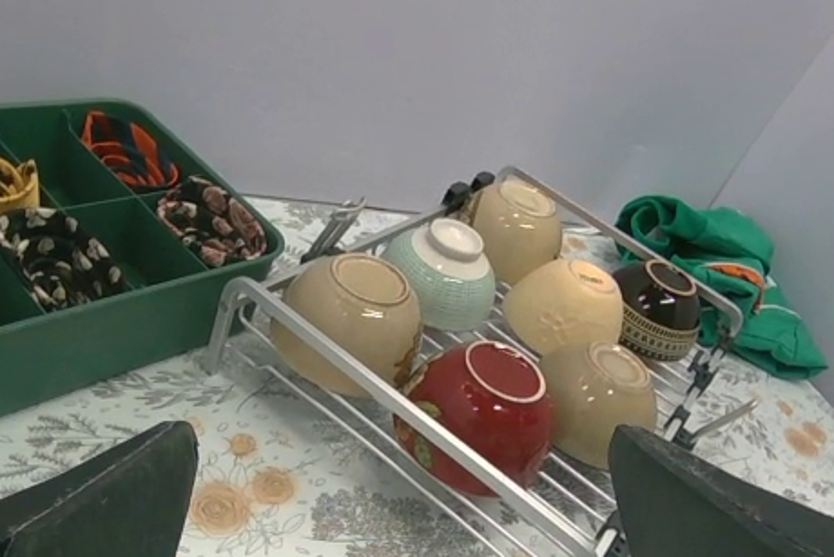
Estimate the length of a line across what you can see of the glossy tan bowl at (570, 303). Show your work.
Physical size ≈ 10.2 cm
Edge pixels: (505, 315), (621, 294)
Size in the image = √((621 − 505)² + (315 − 294)²) = 118 px
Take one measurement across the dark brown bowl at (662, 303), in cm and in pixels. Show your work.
Physical size ≈ 9.6 cm
Edge pixels: (653, 260), (664, 359)
Size in the image = √((664 − 653)² + (359 − 260)²) = 100 px
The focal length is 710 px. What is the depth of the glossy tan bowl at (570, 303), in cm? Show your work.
Distance from the camera = focal length × physical size / size in the image = 710 × 10.2 / 118 = 61.4 cm
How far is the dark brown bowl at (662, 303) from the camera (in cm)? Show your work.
Distance from the camera = focal length × physical size / size in the image = 710 × 9.6 / 100 = 68.2 cm
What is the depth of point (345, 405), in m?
0.512
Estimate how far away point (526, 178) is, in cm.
74.4
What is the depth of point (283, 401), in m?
0.538
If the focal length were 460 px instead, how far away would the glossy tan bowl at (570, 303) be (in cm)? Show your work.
Distance from the camera = focal length × physical size / size in the image = 460 × 10.2 / 118 = 39.8 cm
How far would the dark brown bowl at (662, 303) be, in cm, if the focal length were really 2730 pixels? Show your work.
Distance from the camera = focal length × physical size / size in the image = 2730 × 9.6 / 100 = 262.1 cm
